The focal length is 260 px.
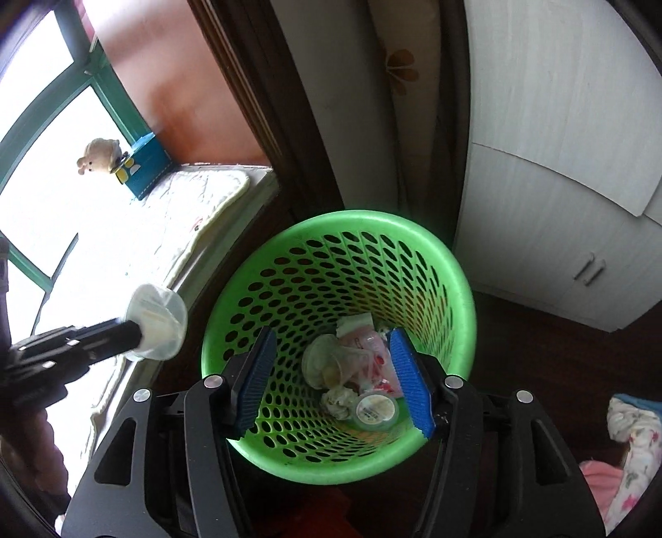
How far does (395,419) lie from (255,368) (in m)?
0.320

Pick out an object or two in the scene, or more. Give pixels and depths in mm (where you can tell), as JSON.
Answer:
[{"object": "basket", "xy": [459, 273], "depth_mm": 194}, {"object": "grey cabinet", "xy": [559, 207]}, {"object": "plush toy", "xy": [97, 155]}]

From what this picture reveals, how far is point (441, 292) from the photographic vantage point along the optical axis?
226 millimetres

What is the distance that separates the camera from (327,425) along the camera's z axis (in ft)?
1.051

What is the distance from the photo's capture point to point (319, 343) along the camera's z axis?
395 mm

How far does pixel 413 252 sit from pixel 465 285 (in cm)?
7.5

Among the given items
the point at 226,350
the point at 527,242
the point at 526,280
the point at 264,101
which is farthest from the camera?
the point at 526,280

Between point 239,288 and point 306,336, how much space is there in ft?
0.497

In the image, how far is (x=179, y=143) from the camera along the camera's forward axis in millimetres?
349

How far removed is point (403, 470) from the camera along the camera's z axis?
1.627 feet

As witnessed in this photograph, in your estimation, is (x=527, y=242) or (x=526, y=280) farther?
(x=526, y=280)

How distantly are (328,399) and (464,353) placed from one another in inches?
10.65

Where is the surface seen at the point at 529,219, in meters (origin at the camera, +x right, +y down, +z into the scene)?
(0.384, -0.093, 0.383)

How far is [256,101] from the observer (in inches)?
8.71

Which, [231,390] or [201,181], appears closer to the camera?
[231,390]

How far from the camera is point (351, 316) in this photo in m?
0.416

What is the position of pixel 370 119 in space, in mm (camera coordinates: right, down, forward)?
(75, -302, 455)

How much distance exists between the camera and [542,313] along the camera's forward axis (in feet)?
1.927
